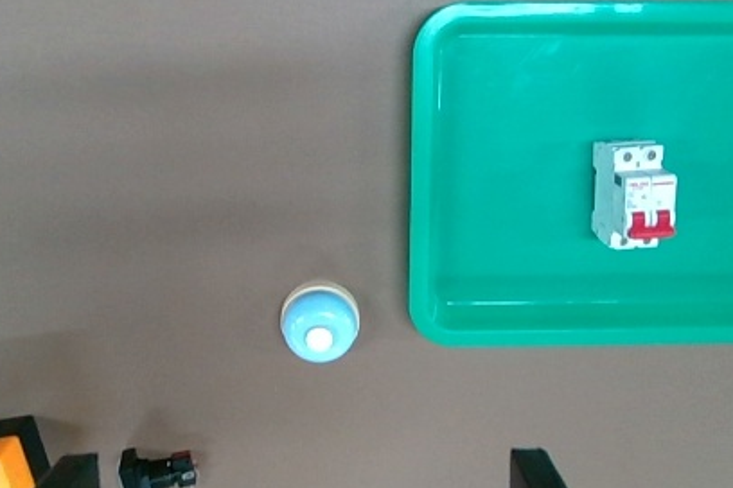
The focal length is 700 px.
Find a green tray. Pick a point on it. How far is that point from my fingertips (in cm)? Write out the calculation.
Where the fingertips would meet: pixel (305, 463), depth ≈ 16.4 cm
Green tray: pixel (453, 298), depth ≈ 56.7 cm
Forward = object depth - fingertip depth = 56.7 - 16.4 = 40.3 cm
Right of the fingertips ≈ 9.4 cm
Down from the fingertips ≈ 1.2 cm
Total distance = √(forward² + right² + down²) = √(40.3² + 9.4² + 1.2²) = 41.4 cm
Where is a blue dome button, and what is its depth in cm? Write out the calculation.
Location: (320, 320)
Opposite edges: (319, 282), (319, 363)
Size in the image = 363 - 282 = 81 px
True size ≈ 6.3 cm
Distance from the camera = focal length · true size / size in the image = 700 · 6.3 / 81 = 54.4 cm
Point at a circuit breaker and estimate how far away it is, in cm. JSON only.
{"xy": [631, 192], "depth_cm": 47.9}
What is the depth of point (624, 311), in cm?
56.1
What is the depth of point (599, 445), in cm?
61.1
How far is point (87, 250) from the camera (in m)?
0.56
